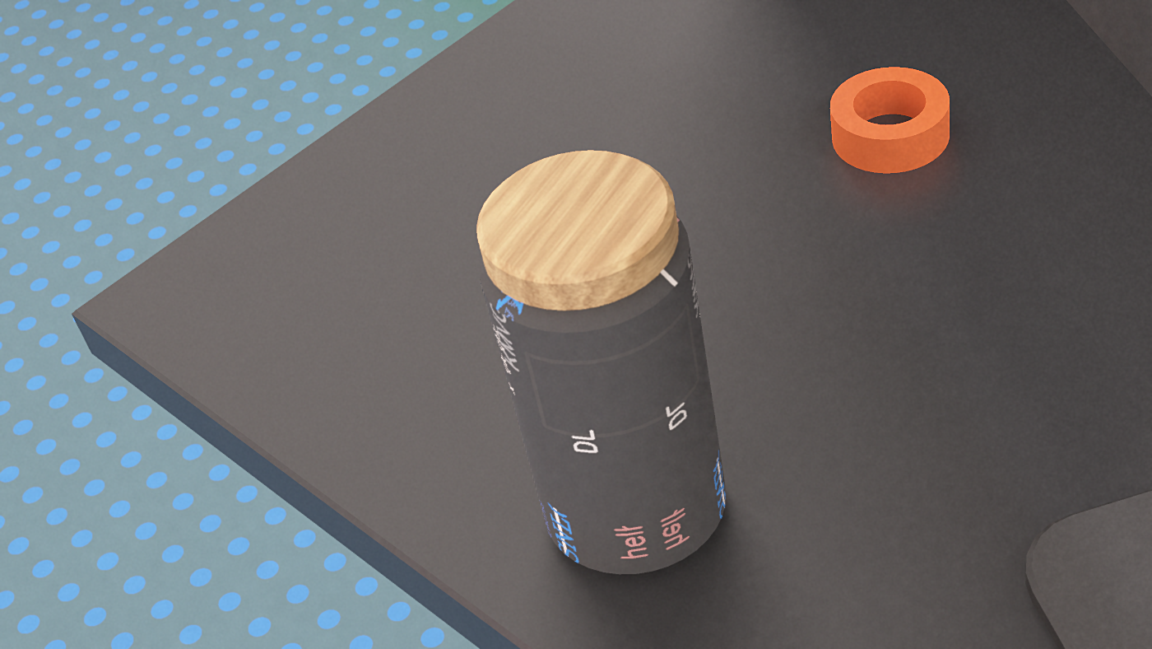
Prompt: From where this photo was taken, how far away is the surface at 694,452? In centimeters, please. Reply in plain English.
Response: 57.5 cm.

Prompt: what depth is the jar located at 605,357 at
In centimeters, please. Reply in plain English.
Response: Depth: 52.5 cm.

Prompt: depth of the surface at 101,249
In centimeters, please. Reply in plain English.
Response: 230.8 cm from the camera.

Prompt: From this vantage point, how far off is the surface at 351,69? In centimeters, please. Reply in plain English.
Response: The surface at 351,69 sits about 252.3 cm away.

